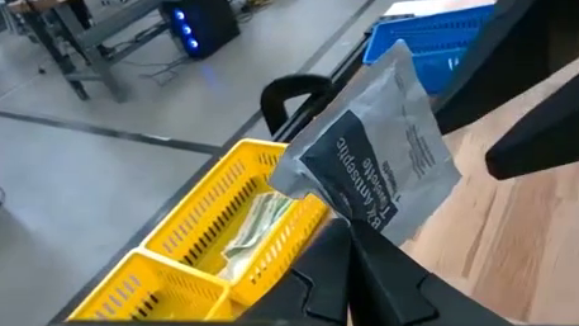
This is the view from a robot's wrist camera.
Between the point at <175, 231> and the point at <98, 160>, which is at greater depth?
Answer: The point at <98, 160>
is the camera less than 0.5 meters away from the point at <224, 269>
(Y/N)
Answer: Y
I'm wondering how far the point at <31, 137> is from the point at <175, 231>. Round it.
Answer: 3.3 meters
i need the depth for the point at <345, 18>
Round it.
Answer: 3.0 meters
What's the depth of the point at <198, 74> in this frame? Round it.
Answer: 3.1 meters
How far does the camera sit from the point at <46, 27>? Round it.
Answer: 3.1 meters
